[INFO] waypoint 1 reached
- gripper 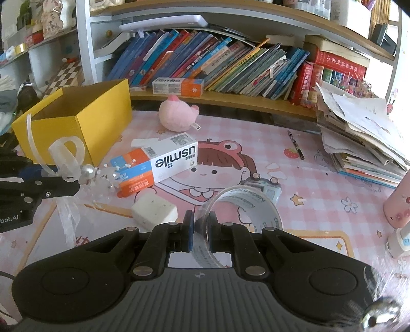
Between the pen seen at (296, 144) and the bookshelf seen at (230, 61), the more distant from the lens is the bookshelf.
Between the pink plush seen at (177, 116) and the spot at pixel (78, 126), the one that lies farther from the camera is the pink plush seen at (177, 116).
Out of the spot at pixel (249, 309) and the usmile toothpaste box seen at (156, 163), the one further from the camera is the usmile toothpaste box seen at (156, 163).
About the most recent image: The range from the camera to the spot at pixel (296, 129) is 0.553m.
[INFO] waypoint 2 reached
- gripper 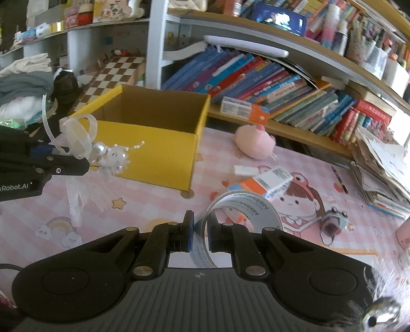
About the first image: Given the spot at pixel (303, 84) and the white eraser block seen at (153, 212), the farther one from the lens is the spot at pixel (303, 84).
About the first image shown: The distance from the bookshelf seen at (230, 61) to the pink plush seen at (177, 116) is 0.261m.
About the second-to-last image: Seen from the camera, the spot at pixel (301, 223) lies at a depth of 0.261m.
